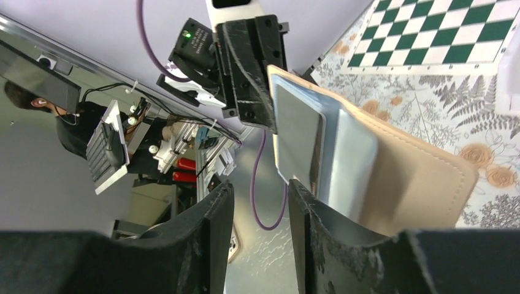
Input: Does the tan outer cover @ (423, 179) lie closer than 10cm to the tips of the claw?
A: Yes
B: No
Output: A
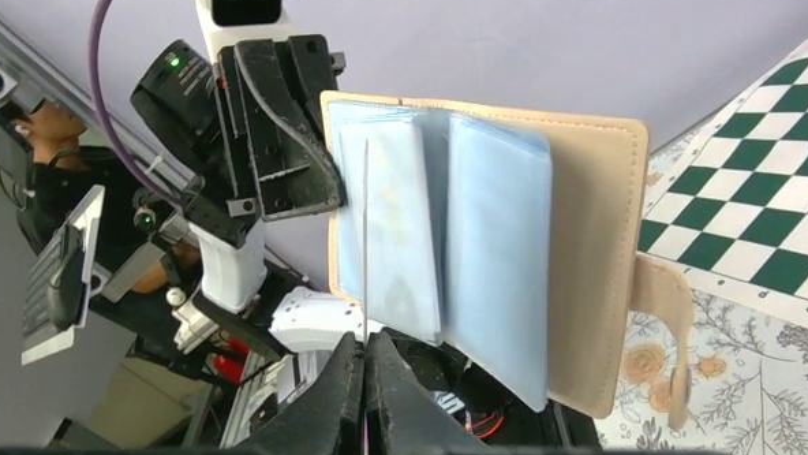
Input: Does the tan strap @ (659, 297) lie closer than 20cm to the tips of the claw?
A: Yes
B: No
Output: A
